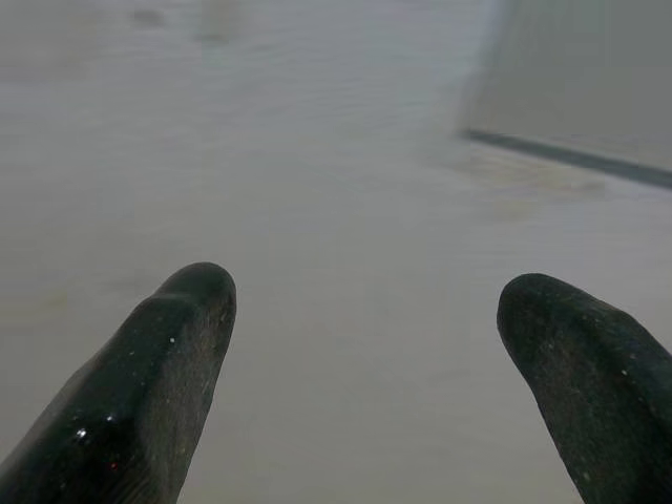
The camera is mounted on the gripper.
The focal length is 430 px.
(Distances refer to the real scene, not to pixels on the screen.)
- Distance from the spot at pixel (288, 19) to the spot at pixel (606, 174)? Reply in plain English.
- The spot at pixel (606, 174) and the spot at pixel (288, 19) sit about 21.2 cm from each other.
- What distance is the spot at pixel (576, 448) from the camera at? Reply in plain English.
- The spot at pixel (576, 448) lies at roughly 7.5 cm from the camera.
- Which is nearer in depth, the spot at pixel (293, 250) or the spot at pixel (288, 19)? Reply in plain English.
- From the camera's viewpoint, the closer of the spot at pixel (293, 250) and the spot at pixel (288, 19) is the spot at pixel (288, 19).
- Answer this for the image: the spot at pixel (606, 174) closer to the camera than the spot at pixel (189, 405)?
- Nope.
- Quick one: depth of the spot at pixel (568, 363)? Reply in plain English.
- Along the camera's viewing axis, the spot at pixel (568, 363) is 7.6 cm out.
